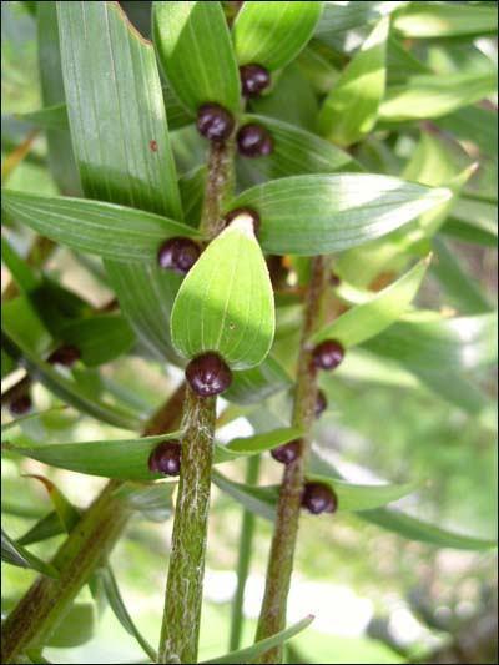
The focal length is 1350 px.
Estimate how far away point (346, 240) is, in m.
0.23
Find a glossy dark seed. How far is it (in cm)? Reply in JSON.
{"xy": [208, 374], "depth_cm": 21.9}
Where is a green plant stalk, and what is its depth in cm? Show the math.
Position in the image: (293, 473)
Edges: (267, 660), (323, 256)
Span in pixels = √((323 - 267)² + (660 - 256)²) = 408 px
Actual span ≈ 7.5 cm
Distance from the camera = focal length · actual span / span in pixels = 1350 · 7.5 / 408 = 24.8 cm
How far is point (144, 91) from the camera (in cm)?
23.1
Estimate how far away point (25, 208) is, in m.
0.23
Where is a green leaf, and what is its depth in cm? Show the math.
Position in the image: (333, 211)
Edges: (231, 206), (448, 196)
Span in pixels = √((448 - 231)² + (206 - 196)²) = 217 px
Actual span ≈ 3.8 cm
Distance from the camera = focal length · actual span / span in pixels = 1350 · 3.8 / 217 = 23.6 cm
